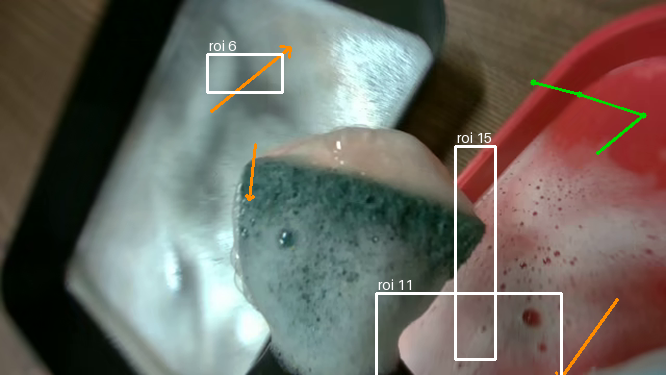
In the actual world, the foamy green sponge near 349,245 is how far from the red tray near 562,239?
11 cm
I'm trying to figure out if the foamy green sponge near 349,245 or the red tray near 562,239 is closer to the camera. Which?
the foamy green sponge
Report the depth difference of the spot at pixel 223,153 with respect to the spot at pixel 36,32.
-9 cm
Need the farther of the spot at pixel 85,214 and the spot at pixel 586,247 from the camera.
the spot at pixel 85,214
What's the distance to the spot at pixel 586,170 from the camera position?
14 cm
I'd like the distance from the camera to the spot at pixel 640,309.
13 cm
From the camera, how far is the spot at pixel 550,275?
14 cm
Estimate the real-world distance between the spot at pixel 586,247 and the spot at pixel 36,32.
42 cm
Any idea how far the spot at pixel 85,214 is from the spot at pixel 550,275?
29 cm
